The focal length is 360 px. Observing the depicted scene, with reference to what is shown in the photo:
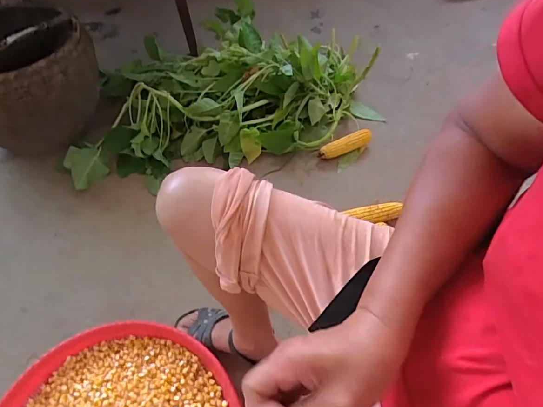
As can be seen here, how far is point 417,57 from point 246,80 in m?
0.813

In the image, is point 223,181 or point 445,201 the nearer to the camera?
point 445,201

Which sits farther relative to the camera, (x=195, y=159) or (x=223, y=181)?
(x=195, y=159)

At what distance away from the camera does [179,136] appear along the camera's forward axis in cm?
111.2

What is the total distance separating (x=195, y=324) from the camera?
0.770 meters

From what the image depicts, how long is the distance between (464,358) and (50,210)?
0.962 m

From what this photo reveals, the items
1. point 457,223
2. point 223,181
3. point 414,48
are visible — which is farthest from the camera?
point 414,48

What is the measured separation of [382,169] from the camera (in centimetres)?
111.8

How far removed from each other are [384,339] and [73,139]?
993mm

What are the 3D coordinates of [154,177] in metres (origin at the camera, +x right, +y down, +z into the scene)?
(-0.335, -0.073, 1.005)

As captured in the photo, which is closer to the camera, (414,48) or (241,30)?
(241,30)

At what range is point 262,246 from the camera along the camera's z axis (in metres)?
0.435

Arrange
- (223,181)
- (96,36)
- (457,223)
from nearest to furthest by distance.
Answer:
(457,223) → (223,181) → (96,36)

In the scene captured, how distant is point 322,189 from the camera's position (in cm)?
104.5

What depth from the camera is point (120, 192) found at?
0.994 m

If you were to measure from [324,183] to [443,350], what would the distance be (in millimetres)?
777

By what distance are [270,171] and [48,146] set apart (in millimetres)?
620

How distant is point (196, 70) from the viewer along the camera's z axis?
111.0cm

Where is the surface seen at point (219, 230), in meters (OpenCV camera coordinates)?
(-0.062, 0.031, 0.424)

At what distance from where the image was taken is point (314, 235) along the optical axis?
433mm

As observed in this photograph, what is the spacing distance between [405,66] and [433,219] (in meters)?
1.314

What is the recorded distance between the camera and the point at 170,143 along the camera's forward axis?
1070 mm

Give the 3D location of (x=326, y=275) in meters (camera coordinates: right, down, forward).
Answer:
(0.062, 0.081, 0.416)
